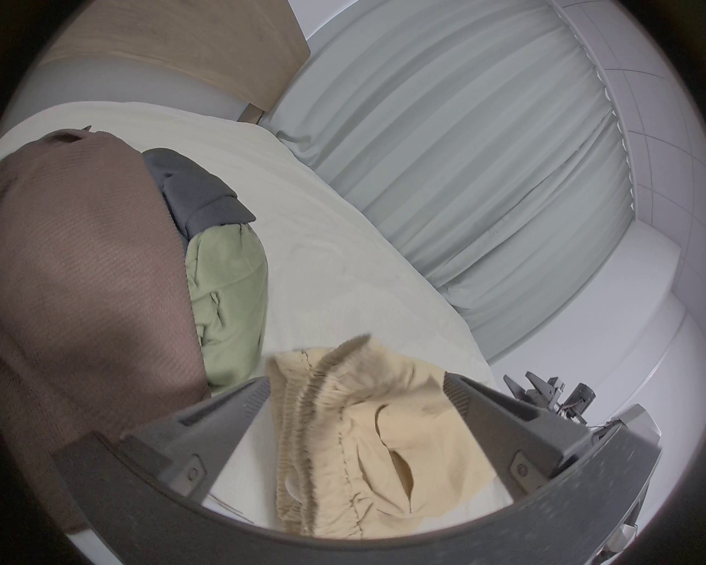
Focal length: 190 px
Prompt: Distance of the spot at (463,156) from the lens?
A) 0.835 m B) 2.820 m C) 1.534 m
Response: A

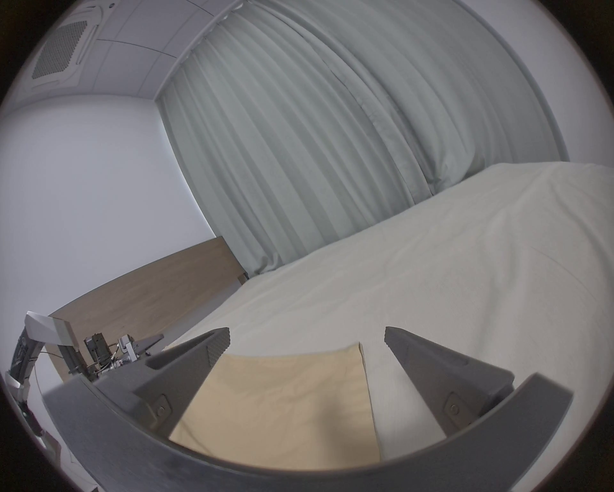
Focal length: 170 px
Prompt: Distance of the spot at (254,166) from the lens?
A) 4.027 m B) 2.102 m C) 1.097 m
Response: C

